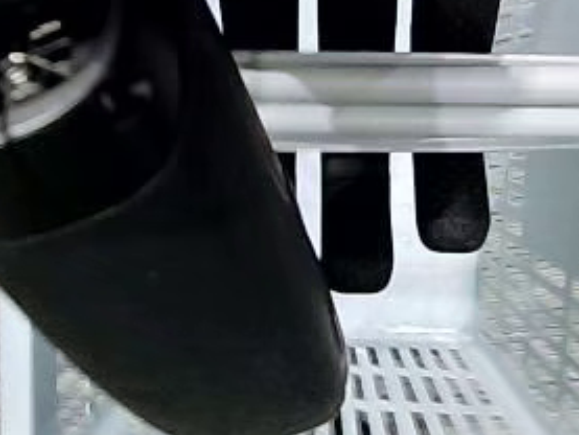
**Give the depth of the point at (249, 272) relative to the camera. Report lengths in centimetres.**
about 7.2 cm

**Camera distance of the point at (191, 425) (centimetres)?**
about 8.8 cm

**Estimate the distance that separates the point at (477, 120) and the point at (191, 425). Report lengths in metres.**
about 0.067 m

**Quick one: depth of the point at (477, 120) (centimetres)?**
about 10.7 cm

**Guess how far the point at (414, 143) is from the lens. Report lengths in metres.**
about 0.108 m

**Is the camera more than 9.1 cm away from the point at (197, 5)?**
no

